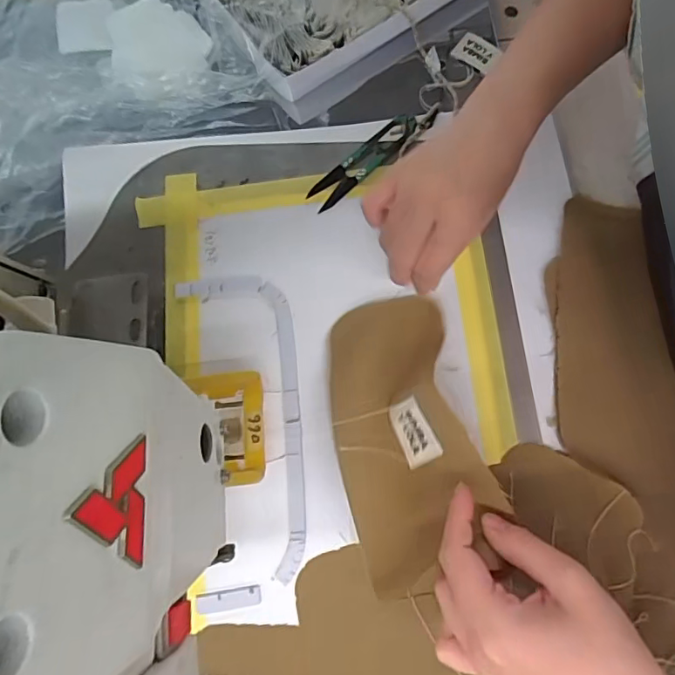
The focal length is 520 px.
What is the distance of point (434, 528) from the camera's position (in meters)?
0.32

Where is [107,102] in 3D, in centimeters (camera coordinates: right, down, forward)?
(-18.5, -19.2, 42.1)

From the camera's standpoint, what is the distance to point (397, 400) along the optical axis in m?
0.34

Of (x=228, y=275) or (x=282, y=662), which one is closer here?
(x=282, y=662)

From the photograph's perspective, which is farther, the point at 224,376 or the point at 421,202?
the point at 224,376

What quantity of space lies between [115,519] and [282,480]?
20.6 centimetres

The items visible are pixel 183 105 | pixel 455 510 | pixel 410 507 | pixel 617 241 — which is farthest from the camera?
pixel 183 105

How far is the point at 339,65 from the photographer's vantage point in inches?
16.04

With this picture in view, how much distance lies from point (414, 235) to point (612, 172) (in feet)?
0.70

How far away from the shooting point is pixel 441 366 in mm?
323

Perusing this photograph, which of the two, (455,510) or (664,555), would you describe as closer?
(455,510)

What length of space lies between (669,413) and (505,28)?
1.173 ft

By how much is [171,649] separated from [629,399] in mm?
298

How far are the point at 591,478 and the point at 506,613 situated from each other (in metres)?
0.12

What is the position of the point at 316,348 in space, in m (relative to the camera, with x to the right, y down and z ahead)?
(-0.014, 0.006, 0.383)

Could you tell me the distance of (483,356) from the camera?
36.2 centimetres

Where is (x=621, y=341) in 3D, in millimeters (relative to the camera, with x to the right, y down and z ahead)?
(202, 3, 353)

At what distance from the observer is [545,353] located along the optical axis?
1.180 ft

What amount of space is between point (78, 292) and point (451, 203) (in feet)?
0.88

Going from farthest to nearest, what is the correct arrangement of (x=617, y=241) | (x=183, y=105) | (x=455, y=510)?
(x=183, y=105) > (x=617, y=241) > (x=455, y=510)

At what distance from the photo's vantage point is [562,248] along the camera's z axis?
0.37 meters

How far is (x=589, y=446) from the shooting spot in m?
0.34

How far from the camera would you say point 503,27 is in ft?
1.43
